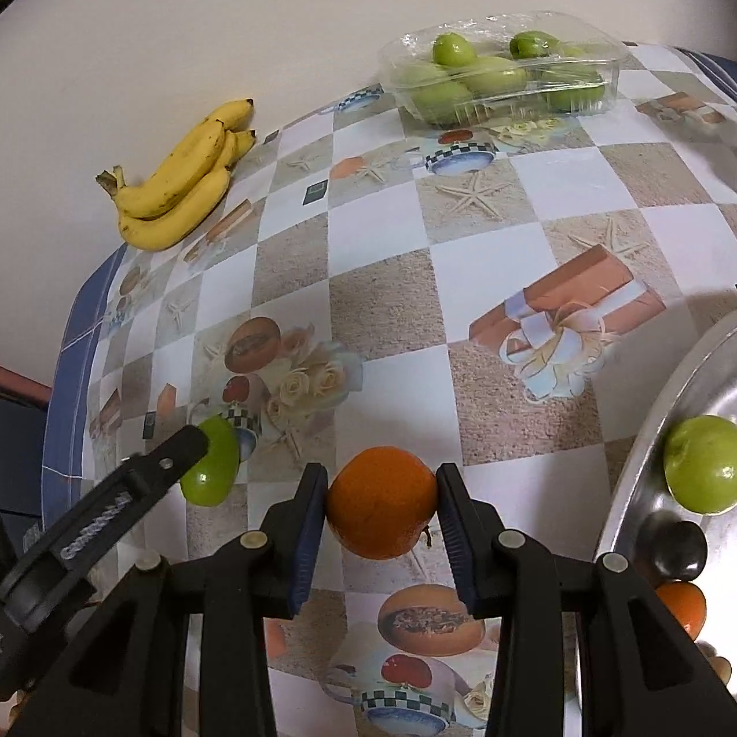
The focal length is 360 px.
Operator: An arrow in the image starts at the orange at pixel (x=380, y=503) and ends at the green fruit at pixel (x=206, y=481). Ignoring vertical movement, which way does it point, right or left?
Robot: Left
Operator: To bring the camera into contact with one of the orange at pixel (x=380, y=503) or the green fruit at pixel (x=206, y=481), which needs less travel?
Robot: The orange
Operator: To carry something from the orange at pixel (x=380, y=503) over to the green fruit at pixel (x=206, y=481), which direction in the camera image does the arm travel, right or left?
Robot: Left
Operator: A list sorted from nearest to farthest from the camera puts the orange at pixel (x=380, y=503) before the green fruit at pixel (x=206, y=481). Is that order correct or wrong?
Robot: Correct
